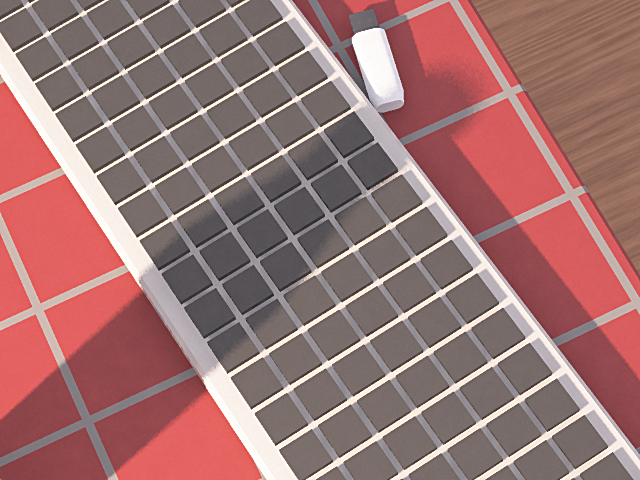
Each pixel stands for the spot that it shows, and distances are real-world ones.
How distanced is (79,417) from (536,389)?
193 millimetres

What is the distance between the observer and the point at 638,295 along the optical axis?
759 millimetres

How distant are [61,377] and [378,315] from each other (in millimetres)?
139

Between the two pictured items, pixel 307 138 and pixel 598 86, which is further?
pixel 598 86

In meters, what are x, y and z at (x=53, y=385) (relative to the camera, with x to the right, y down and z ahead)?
(-0.114, 0.062, 0.761)

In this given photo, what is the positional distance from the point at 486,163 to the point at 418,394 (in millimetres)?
120

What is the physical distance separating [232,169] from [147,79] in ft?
0.202

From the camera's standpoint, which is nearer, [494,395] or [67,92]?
[494,395]

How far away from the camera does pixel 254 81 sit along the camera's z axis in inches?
31.53

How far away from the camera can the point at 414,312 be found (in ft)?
2.443

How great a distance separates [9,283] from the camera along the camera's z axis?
783 mm

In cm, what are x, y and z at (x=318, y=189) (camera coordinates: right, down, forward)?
(-0.1, -2.2, 77.2)

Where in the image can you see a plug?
(376, 62)

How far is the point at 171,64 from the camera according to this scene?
808mm

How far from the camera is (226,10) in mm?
818

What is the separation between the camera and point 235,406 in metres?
0.736

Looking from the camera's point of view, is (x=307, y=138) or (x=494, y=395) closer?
(x=494, y=395)

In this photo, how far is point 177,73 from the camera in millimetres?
806
